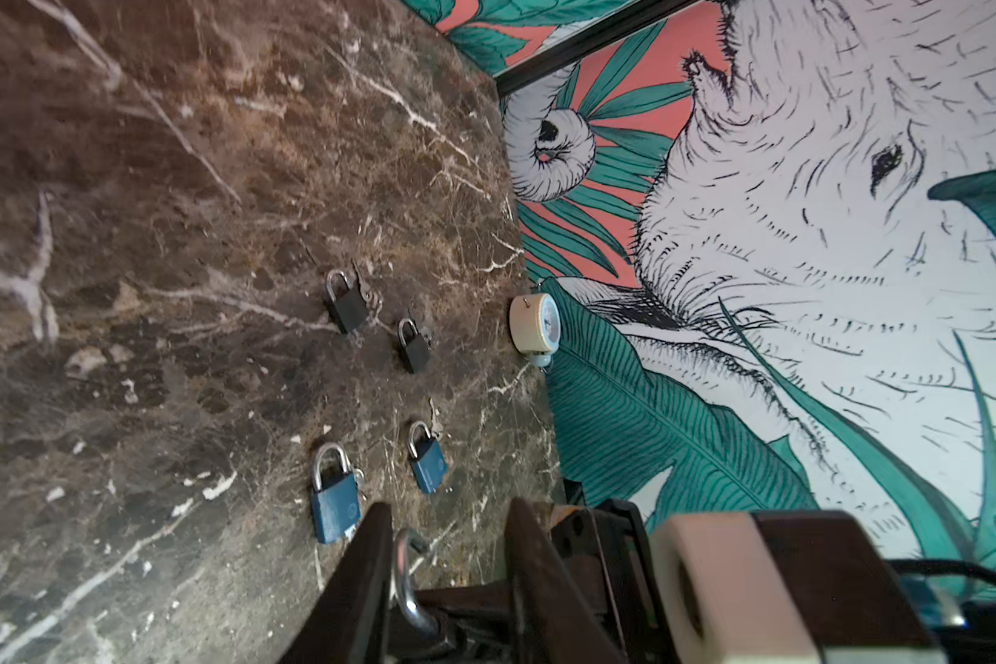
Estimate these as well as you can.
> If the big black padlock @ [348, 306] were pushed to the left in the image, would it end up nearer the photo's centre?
no
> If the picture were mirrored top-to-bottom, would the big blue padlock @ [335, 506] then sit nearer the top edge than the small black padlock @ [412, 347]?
yes
